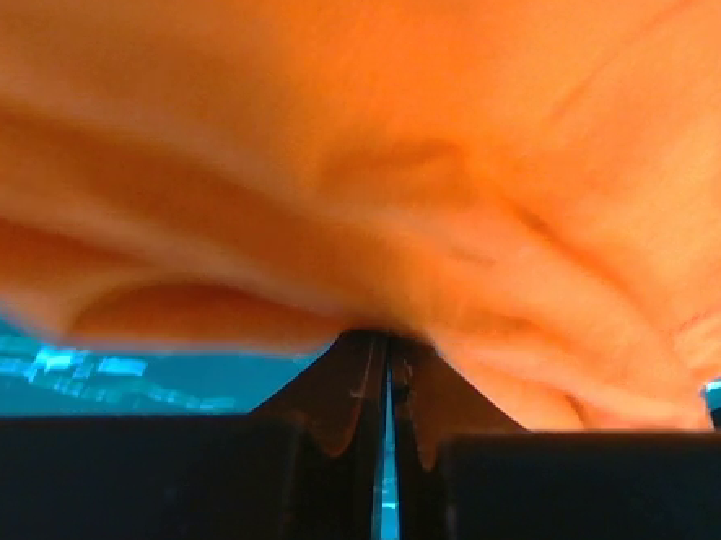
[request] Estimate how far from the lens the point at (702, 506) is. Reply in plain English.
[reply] Measured from the camera, the point at (702, 506) is 31 mm away.
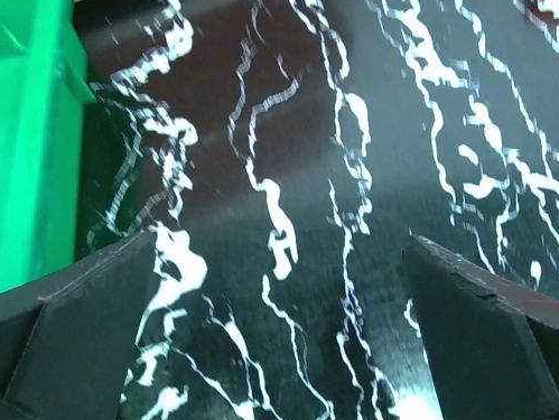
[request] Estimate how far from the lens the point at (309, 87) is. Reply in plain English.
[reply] Measured from the camera, the point at (309, 87) is 256 mm away.
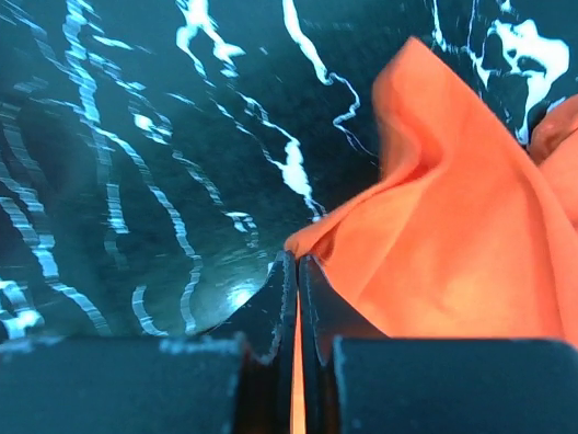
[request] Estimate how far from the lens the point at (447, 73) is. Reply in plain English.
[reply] Measured from the camera, the point at (447, 73) is 190 mm away.
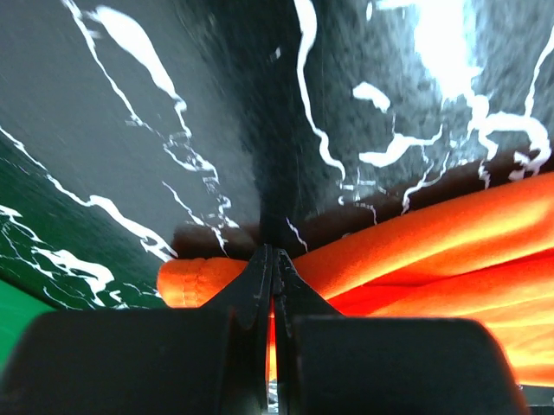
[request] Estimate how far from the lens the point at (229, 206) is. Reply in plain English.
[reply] Measured from the camera, the point at (229, 206) is 130 mm away.
